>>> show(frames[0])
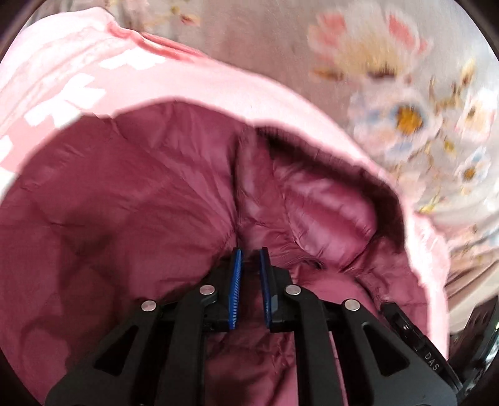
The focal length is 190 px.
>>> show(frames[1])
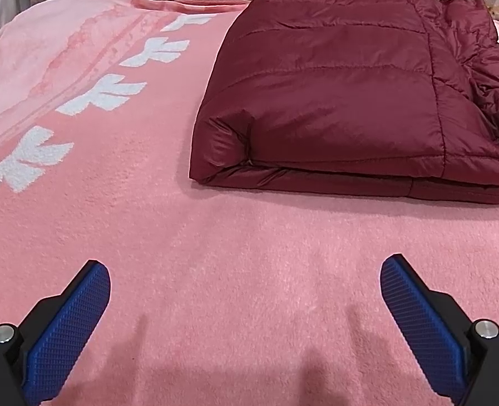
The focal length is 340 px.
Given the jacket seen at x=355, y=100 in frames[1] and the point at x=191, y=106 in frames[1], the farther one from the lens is the point at x=191, y=106 in frames[1].
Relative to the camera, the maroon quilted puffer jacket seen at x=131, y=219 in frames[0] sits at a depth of 0.103 m.
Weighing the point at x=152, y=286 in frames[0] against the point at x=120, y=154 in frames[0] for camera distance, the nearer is the point at x=152, y=286 in frames[0].
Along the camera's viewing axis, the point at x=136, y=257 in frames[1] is 0.197 m out.
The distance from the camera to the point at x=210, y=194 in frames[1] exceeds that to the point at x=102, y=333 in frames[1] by 0.079 m.
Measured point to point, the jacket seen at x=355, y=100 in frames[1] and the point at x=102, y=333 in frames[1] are 0.192 m apart.
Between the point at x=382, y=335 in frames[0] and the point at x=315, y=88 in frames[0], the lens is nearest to the point at x=382, y=335 in frames[0].
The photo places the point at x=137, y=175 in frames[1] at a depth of 0.259 m.
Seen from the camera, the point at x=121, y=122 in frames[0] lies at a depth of 0.132 m.
